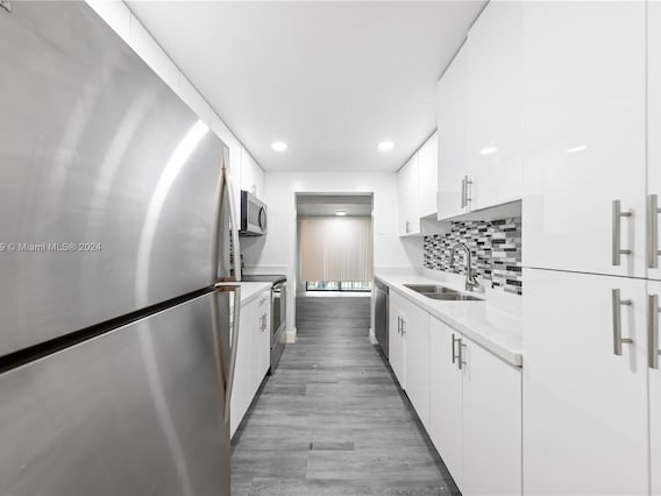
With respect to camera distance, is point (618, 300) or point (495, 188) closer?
point (618, 300)

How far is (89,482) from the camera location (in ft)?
1.66

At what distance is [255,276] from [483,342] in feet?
9.69

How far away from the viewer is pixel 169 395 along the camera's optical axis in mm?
721

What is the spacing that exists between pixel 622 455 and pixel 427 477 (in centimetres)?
120

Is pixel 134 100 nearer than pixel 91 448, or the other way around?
pixel 91 448

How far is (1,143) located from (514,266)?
214 cm

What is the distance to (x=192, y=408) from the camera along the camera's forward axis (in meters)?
0.83

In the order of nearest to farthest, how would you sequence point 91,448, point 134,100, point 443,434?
point 91,448 → point 134,100 → point 443,434

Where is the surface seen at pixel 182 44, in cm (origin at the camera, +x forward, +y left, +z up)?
(157, 77, 106)

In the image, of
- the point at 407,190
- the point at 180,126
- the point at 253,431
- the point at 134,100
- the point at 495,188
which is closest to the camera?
the point at 134,100

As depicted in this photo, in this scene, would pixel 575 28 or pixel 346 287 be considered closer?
pixel 575 28

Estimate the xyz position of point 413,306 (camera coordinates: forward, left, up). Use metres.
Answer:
(2.13, -0.57, -0.41)

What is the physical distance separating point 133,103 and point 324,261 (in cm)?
551

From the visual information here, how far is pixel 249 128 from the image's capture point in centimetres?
268

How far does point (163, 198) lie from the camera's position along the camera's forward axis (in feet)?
2.30

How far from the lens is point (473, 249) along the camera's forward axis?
2483mm

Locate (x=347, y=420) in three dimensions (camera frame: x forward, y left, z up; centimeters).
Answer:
(215, -11, -121)

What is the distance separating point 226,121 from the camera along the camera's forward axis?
2535mm

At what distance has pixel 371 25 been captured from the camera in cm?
144

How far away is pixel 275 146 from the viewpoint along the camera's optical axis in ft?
10.3

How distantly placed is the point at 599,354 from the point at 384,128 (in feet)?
7.67

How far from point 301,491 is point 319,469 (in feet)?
0.57
